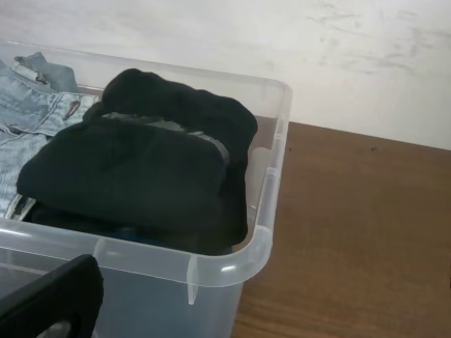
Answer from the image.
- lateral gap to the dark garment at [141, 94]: 3.8 in left
